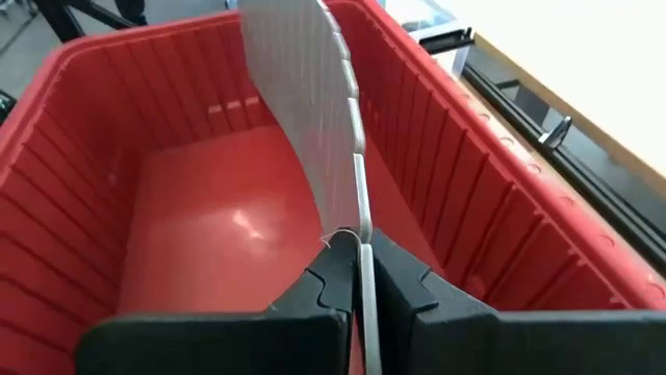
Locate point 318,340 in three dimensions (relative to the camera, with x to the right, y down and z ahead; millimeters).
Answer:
(-1, 16, 36)

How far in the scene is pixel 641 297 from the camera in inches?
6.59

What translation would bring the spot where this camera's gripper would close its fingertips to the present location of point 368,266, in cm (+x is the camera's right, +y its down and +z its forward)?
(-0.1, 0.1, -2.9)

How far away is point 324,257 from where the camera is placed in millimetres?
81

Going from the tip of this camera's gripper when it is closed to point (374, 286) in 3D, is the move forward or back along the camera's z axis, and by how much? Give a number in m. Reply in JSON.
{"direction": "back", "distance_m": 0.031}

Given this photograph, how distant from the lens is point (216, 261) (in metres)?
0.411

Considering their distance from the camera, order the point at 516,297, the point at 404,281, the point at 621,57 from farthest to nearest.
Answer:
1. the point at 621,57
2. the point at 516,297
3. the point at 404,281

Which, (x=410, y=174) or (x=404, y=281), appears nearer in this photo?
(x=404, y=281)

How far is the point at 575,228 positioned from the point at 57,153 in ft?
1.551

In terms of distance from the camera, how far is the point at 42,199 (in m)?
0.314

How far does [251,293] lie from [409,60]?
1.004ft

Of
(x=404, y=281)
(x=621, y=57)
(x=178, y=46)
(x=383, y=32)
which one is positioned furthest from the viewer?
(x=621, y=57)

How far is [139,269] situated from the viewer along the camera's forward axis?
414 millimetres

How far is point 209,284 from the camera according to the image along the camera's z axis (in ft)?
1.273

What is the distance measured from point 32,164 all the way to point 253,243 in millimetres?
234

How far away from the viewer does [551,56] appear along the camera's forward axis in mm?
633

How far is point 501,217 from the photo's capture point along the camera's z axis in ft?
0.870

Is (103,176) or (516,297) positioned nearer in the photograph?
(516,297)

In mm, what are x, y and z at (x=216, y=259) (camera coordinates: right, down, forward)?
(-138, 91, 412)

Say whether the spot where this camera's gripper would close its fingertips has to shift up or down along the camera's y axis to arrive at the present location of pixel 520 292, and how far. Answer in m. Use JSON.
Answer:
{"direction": "down", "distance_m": 0.062}

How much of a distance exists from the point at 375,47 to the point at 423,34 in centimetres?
14.6

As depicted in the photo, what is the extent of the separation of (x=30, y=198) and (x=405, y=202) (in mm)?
391

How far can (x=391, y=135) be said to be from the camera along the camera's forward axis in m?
0.437

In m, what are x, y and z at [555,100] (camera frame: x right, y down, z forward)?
(0.379, -0.142, 0.560)

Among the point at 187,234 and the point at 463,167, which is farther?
the point at 187,234

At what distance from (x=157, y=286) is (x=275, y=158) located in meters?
0.237

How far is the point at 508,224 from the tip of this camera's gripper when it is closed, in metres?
0.195
